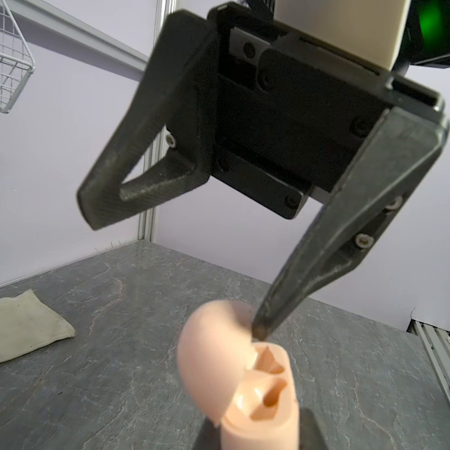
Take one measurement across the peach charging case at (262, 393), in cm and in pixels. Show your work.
Real size: about 2.3 cm
Edges: (207, 417), (293, 381)
Apparent size = sqrt((293 - 207)^2 + (417 - 381)^2) = 93 px
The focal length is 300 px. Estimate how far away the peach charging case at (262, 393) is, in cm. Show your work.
Distance = focal length * real size / apparent size = 300 * 2.3 / 93 = 7.4 cm
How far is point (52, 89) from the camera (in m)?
0.512
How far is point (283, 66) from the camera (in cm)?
11.0
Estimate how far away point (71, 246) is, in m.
0.628
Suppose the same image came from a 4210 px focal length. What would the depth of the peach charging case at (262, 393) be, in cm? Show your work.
Distance = focal length * real size / apparent size = 4210 * 2.3 / 93 = 104.1 cm
